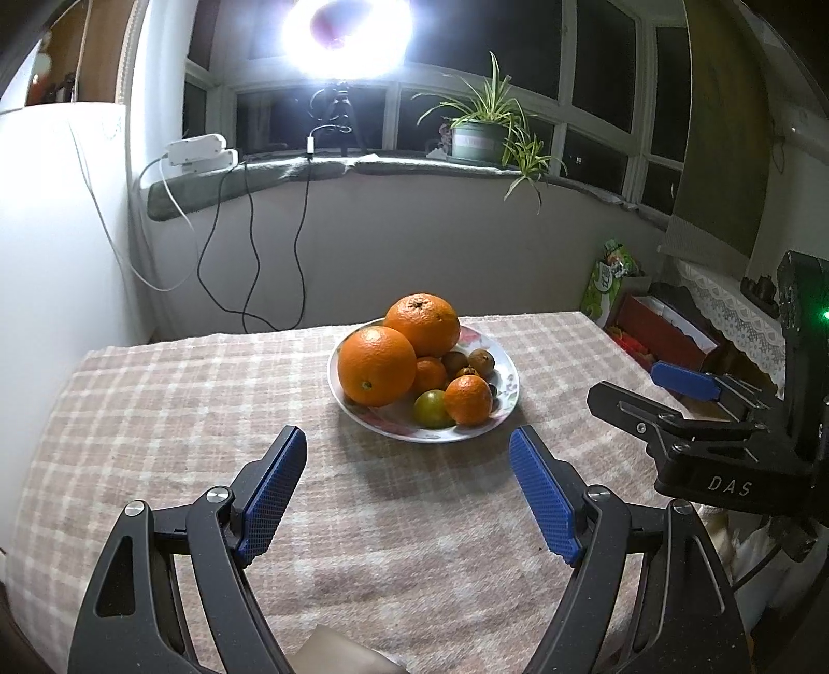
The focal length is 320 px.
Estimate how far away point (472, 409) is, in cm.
22.9
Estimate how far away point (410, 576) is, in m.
0.16
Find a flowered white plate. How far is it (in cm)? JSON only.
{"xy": [392, 420], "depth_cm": 24.9}
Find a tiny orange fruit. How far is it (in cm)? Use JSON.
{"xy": [467, 398], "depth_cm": 22.9}
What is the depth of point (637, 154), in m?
1.34
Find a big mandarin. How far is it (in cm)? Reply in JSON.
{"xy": [378, 361], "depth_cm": 22.9}
